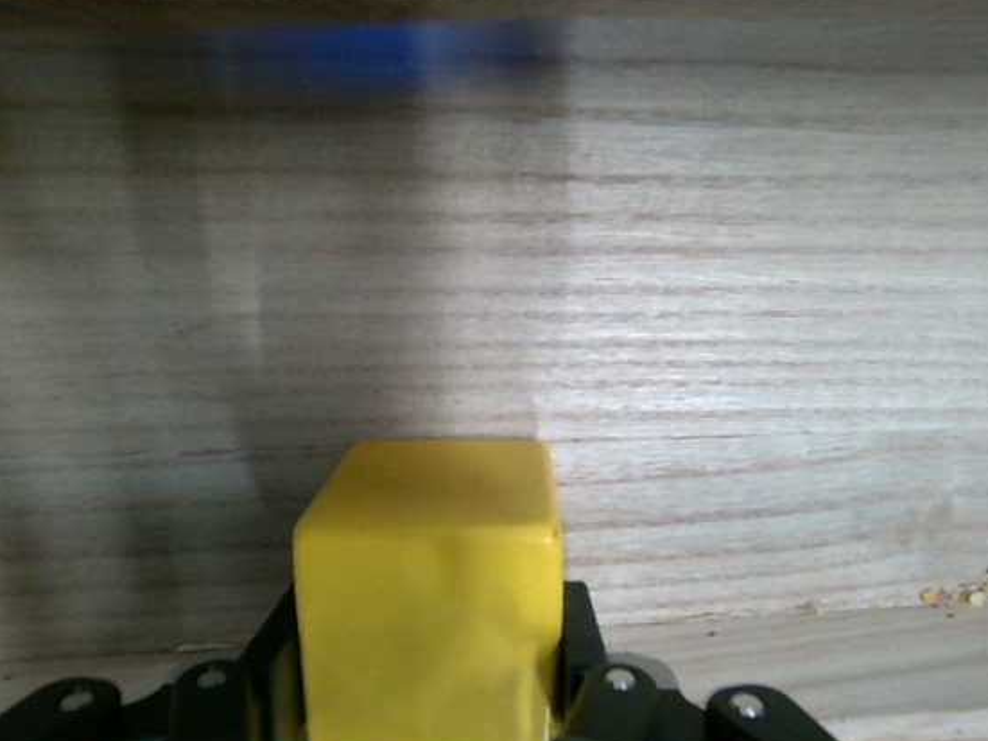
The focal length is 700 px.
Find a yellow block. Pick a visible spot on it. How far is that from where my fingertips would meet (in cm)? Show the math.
Where the fingertips would meet: pixel (443, 619), depth ≈ 16.4 cm
Yellow block: pixel (433, 592), depth ≈ 12.4 cm
Ahead = object depth − fingertip depth = 12.4 − 16.4 = -4.0 cm
Right of the fingertips ≈ 0.1 cm
Down from the fingertips ≈ -1.9 cm
Straight-line distance = √(ahead² + right² + down²) = √((-4.0)² + 0.1² + (-1.9)²) = 4.4 cm
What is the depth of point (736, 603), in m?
0.192
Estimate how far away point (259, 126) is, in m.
0.150
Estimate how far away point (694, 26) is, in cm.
15.1
